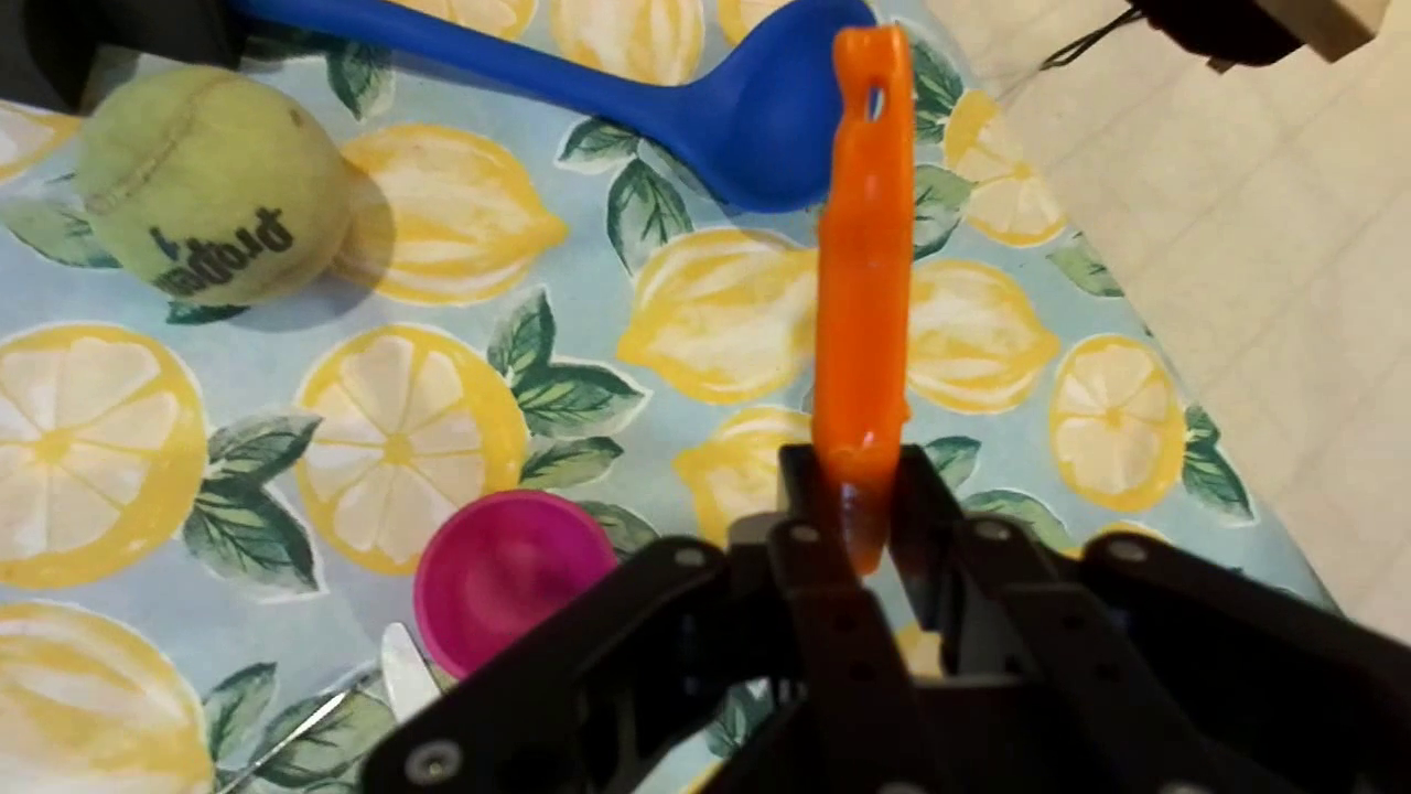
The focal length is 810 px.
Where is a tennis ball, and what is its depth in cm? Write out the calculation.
Location: (215, 188)
Edge pixels: (159, 286), (265, 86)
Size in the image = sqrt((265 - 159)^2 + (286 - 86)^2) = 226 px
True size ≈ 6.1 cm
Depth = focal length * true size / size in the image = 810 * 6.1 / 226 = 21.9 cm
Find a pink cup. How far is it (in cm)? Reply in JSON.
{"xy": [517, 573], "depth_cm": 25.0}
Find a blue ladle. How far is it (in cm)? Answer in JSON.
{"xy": [762, 128], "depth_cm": 31.1}
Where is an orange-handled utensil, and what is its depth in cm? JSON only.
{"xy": [864, 286], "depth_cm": 14.9}
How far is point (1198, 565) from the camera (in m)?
0.117
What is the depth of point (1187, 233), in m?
1.436
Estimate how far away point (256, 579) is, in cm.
24.7
